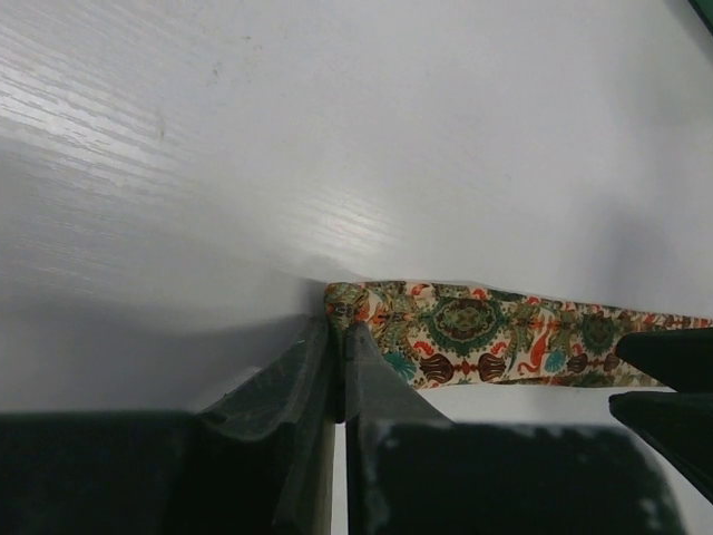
<question>In terms of distance to the camera, which is greater: the surface at (177, 246) or the surface at (594, 206)?
A. the surface at (177, 246)
B. the surface at (594, 206)</question>
<answer>B</answer>
<question>What distance is the surface at (559, 90) from the camera at?
A. 21.8 centimetres
B. 12.1 centimetres</question>
<answer>A</answer>
<question>Tell me the distance from the viewpoint to the surface at (680, 41).
A. 15.2 centimetres
B. 53.9 centimetres
C. 28.6 centimetres</question>
<answer>C</answer>
<question>the depth at the surface at (105, 337)?
A. 19.6 centimetres
B. 11.8 centimetres</question>
<answer>B</answer>
<question>Which has the larger distance to the camera, the surface at (388, 341) or the surface at (189, 25)?
A. the surface at (189, 25)
B. the surface at (388, 341)</question>
<answer>B</answer>
<question>For the log: distance between the surface at (680, 41) and the surface at (559, 90)?
A. 13.3 centimetres
B. 24.6 centimetres</question>
<answer>A</answer>
